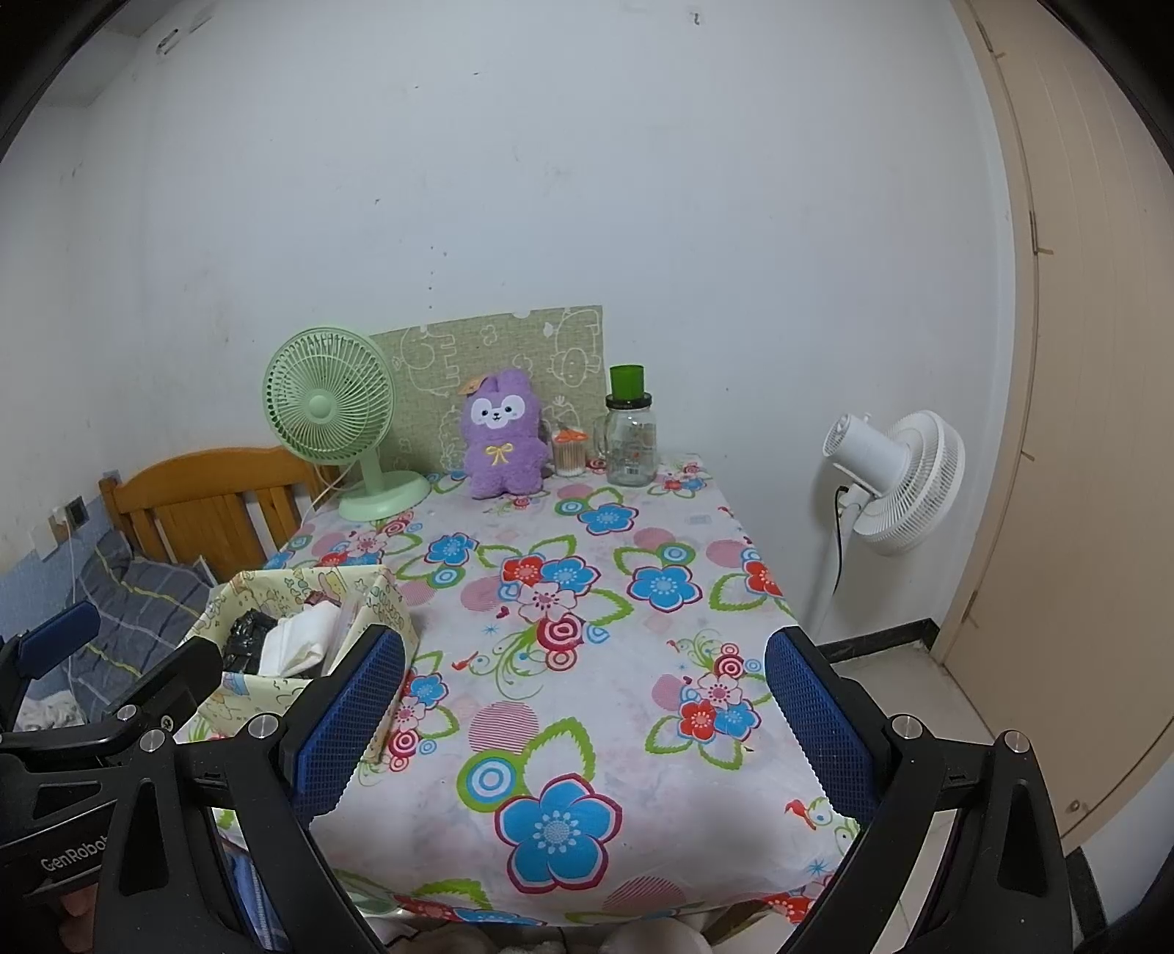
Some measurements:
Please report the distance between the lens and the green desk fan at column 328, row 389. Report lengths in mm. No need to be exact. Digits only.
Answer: 555
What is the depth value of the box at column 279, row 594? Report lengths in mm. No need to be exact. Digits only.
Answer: 386
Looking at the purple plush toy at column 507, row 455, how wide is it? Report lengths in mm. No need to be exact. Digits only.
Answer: 123
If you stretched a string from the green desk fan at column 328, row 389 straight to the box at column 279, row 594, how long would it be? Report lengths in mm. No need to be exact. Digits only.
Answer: 311
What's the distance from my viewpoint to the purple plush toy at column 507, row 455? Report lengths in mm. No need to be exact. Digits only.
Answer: 705
